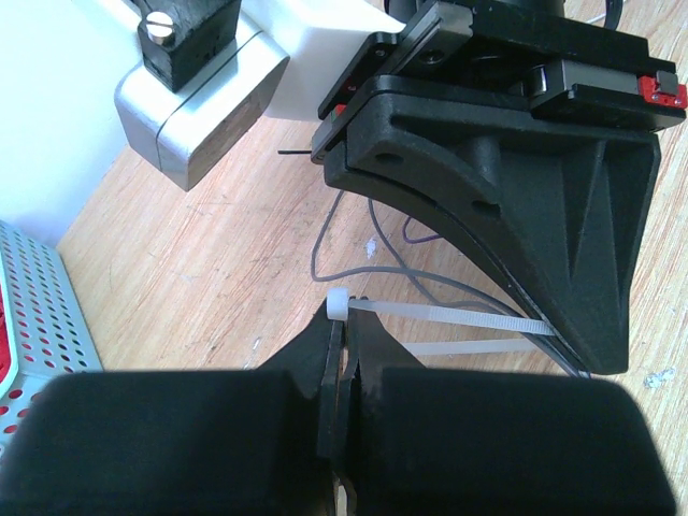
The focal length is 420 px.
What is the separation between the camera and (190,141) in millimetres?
92

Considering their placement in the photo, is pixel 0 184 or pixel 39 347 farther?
pixel 0 184

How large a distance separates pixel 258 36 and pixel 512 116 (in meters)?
0.07

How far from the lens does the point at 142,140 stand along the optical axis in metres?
0.10

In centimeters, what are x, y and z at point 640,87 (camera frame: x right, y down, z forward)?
(8.2, -4.8, 11.5)

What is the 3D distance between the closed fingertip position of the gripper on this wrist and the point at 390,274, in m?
0.12

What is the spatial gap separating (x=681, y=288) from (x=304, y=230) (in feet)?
0.76

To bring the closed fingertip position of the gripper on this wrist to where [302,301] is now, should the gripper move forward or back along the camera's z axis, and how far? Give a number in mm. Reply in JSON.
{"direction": "forward", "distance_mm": 145}

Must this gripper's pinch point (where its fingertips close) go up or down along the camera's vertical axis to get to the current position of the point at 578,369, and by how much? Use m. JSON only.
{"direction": "down", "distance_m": 0.019}

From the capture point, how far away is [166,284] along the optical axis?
38.2cm

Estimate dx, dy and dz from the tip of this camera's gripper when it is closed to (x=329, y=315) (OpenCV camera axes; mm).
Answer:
(2, -2, -30)

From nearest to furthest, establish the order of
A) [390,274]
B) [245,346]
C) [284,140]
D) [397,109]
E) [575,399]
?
[575,399]
[397,109]
[390,274]
[245,346]
[284,140]

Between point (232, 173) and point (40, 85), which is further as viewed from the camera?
point (40, 85)

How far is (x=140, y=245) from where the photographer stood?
43.3cm

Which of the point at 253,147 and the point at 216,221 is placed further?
the point at 253,147

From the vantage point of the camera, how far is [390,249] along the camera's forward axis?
0.905ft

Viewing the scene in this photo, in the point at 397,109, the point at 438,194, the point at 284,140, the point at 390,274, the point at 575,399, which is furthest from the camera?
the point at 284,140

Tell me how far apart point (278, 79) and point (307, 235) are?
0.684 ft

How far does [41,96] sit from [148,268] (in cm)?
31.6

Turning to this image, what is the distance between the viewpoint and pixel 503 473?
0.097 feet

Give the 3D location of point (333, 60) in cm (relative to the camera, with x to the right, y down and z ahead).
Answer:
(-0.3, -5.3, 11.1)

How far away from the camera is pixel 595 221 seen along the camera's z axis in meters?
0.13

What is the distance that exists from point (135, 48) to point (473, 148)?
0.08 m

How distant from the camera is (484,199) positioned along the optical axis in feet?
0.37

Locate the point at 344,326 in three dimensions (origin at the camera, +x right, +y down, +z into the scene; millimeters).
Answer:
(0, 18, 112)

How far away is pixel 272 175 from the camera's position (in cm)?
37.4

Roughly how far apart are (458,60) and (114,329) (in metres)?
0.40
